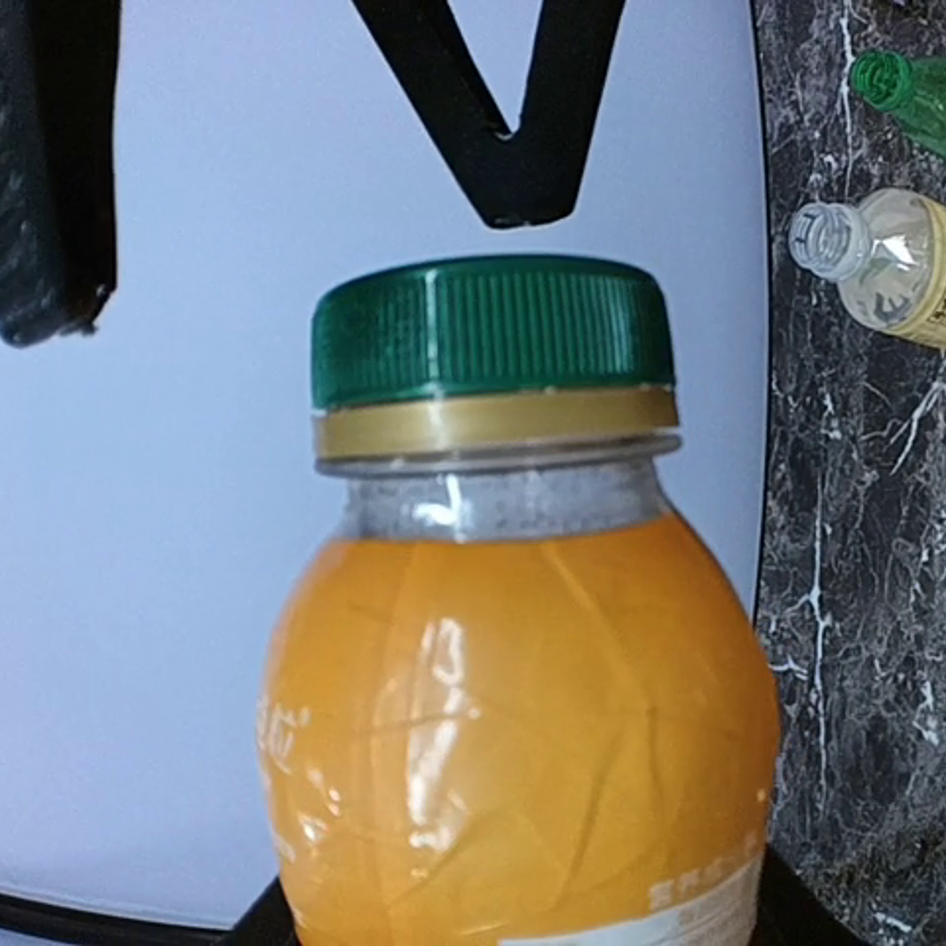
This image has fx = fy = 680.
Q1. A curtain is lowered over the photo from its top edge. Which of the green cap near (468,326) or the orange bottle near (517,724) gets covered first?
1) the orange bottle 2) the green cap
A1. 2) the green cap

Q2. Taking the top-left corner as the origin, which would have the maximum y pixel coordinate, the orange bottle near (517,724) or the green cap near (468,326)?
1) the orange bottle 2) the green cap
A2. 1) the orange bottle

